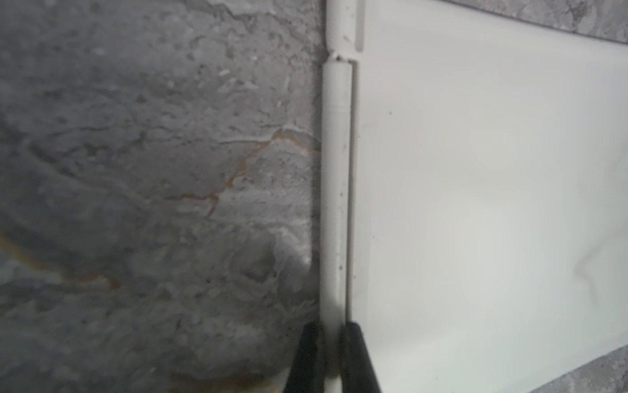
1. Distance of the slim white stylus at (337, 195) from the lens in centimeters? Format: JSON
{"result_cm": 8.8}
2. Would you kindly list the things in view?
White flat panel, slim white stick, dark gripper tips, grey marbled surface
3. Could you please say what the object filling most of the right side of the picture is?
A flat, smooth white panel
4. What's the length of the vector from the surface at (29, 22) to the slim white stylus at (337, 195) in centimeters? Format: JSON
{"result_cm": 7.4}
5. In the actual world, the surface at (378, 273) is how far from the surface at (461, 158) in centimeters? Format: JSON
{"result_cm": 4.6}
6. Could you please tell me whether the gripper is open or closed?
Mostly closed
